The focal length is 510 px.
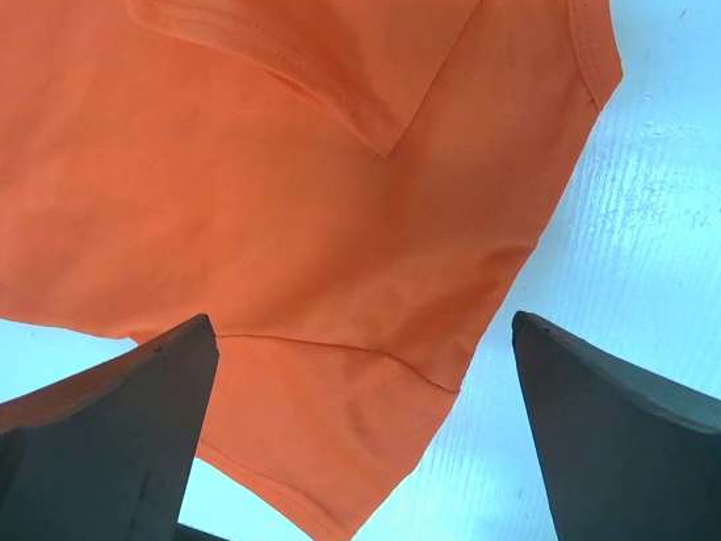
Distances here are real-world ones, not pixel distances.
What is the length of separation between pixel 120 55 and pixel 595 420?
260 millimetres

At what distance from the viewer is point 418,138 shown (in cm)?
22.0

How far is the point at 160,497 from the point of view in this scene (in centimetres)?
11.0

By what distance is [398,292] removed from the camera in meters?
0.23

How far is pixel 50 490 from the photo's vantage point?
73mm

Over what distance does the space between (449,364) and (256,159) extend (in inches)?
5.14

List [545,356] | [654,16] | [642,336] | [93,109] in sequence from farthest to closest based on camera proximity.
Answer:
[93,109]
[642,336]
[654,16]
[545,356]

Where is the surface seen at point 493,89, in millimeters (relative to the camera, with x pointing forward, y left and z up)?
(207, -54, 74)

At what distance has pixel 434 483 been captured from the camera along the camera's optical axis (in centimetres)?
26.0

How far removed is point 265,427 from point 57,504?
20.5 centimetres

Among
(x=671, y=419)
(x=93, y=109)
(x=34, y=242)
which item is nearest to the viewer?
(x=671, y=419)

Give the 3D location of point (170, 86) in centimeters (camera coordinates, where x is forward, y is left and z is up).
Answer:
(24.6, 9.1, 8.9)

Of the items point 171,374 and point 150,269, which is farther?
point 150,269

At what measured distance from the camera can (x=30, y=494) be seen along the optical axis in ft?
0.23

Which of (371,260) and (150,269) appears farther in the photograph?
(150,269)

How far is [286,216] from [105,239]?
0.353 ft

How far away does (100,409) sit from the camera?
8.6cm

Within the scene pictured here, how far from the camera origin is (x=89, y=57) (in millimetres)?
254

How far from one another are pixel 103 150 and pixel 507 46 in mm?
204

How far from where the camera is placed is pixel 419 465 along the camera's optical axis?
0.26 meters

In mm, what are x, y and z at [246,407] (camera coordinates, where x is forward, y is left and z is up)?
(274, 61, -73)

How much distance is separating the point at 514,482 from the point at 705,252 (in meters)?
0.14

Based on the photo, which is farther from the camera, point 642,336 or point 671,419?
point 642,336
